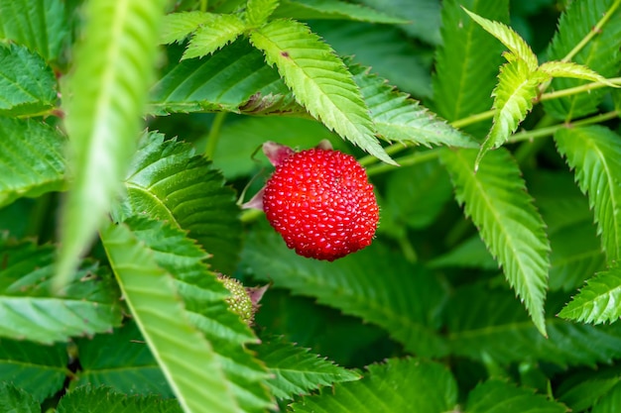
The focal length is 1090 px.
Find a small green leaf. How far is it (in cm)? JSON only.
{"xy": [504, 221], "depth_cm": 20.7}
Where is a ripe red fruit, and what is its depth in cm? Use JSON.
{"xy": [320, 203], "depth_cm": 18.9}
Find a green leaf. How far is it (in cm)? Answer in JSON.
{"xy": [359, 288], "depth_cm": 24.3}
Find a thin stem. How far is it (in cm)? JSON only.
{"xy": [214, 135], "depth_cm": 22.4}
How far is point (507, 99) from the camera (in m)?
0.188
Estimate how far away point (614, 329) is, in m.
0.225
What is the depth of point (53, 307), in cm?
17.1
